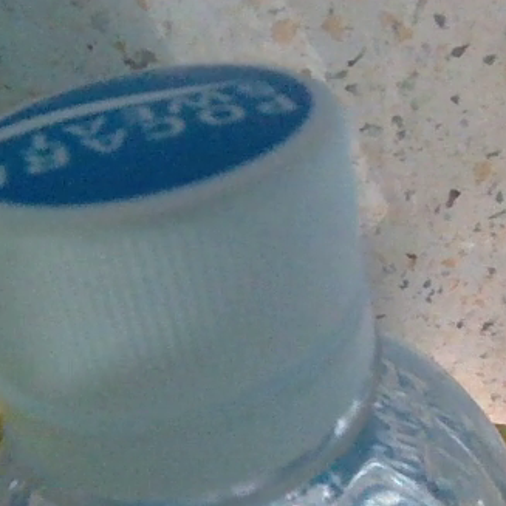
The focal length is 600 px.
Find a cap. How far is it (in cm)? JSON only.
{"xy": [146, 239], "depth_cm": 5.6}
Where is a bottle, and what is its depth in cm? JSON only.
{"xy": [218, 435], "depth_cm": 6.0}
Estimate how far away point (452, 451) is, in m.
0.07
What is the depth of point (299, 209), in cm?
6.3
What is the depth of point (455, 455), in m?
0.07
